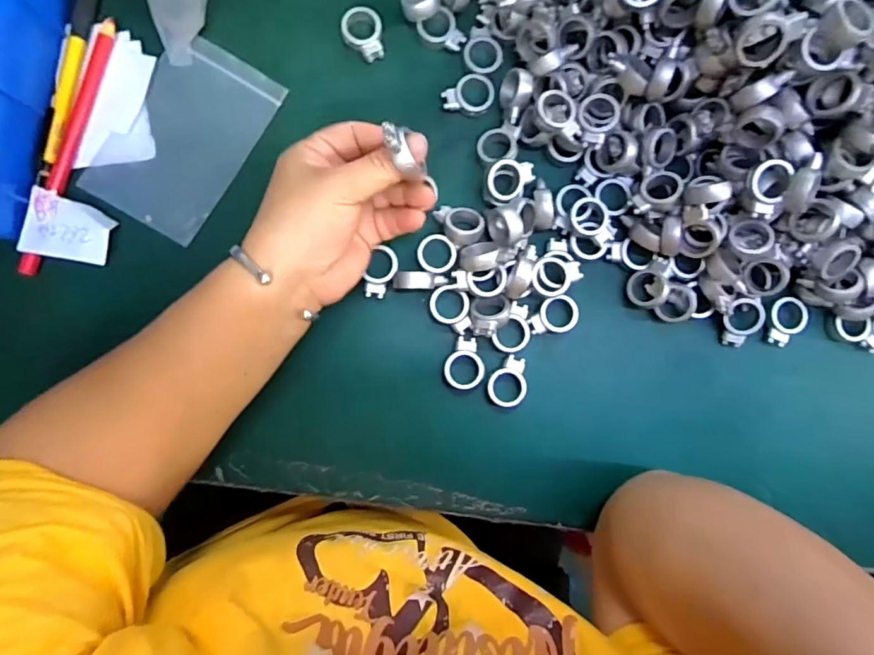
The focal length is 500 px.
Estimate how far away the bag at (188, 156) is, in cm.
32.6
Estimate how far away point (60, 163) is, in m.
0.313
